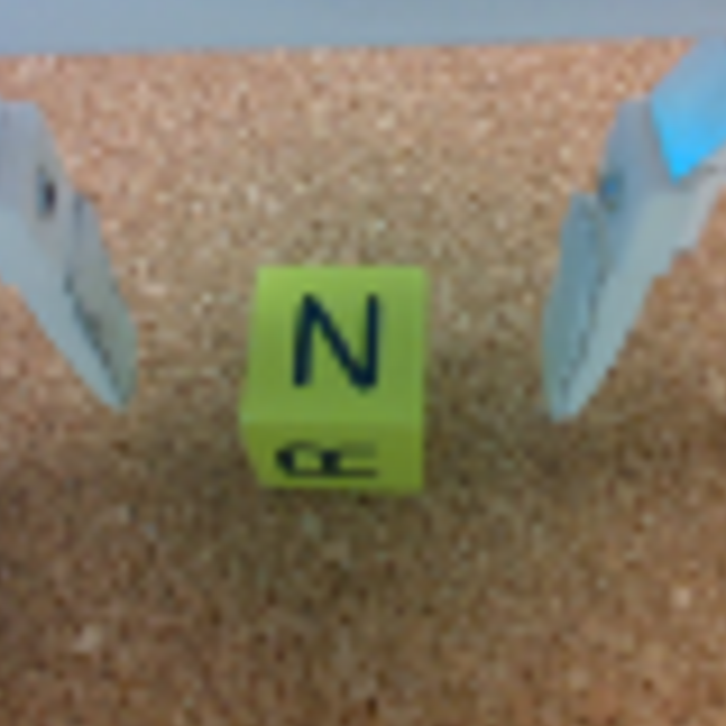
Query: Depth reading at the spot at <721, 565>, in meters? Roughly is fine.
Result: Roughly 0.19m.
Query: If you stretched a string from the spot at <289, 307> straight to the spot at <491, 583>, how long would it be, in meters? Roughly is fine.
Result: Roughly 0.07m.
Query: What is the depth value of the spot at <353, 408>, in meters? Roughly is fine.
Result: 0.17m.
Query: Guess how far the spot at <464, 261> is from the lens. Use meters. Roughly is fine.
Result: Estimated at 0.23m.
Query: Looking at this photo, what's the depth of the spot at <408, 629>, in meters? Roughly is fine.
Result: Looks like 0.19m.
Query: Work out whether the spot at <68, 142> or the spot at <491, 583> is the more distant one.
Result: The spot at <68, 142>, I'd say.
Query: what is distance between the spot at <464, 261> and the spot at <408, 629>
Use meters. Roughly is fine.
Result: About 0.09m.
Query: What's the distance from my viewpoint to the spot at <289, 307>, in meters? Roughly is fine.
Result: It's about 0.18m away.
